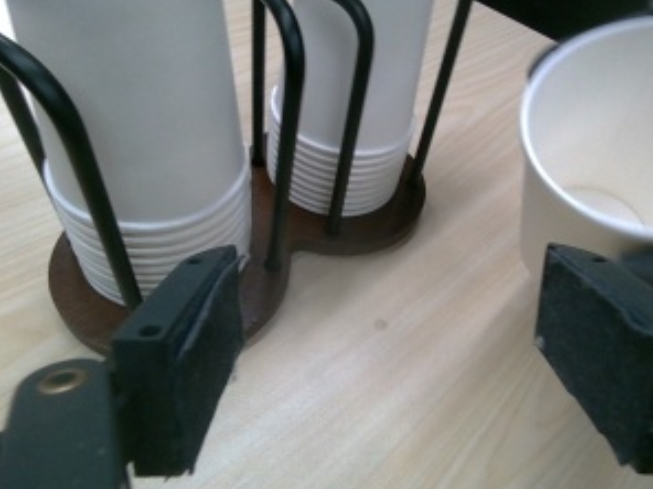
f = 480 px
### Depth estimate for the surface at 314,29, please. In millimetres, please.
The surface at 314,29 sits about 196 millimetres away.

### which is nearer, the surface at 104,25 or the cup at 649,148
The surface at 104,25 is closest.

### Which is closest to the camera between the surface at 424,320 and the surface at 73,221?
That would be the surface at 73,221.

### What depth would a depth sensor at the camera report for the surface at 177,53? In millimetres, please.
137 millimetres.

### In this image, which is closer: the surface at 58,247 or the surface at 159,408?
The surface at 159,408 is in front.

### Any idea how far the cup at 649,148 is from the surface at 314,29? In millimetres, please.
Around 134 millimetres.

